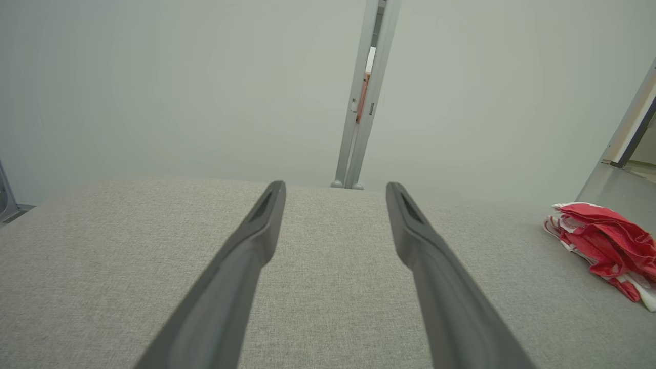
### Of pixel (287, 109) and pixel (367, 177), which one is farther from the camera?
pixel (367, 177)

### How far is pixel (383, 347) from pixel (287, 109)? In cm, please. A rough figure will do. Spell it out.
sixty-two centimetres

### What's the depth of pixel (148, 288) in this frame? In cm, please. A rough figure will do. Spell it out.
twenty-three centimetres

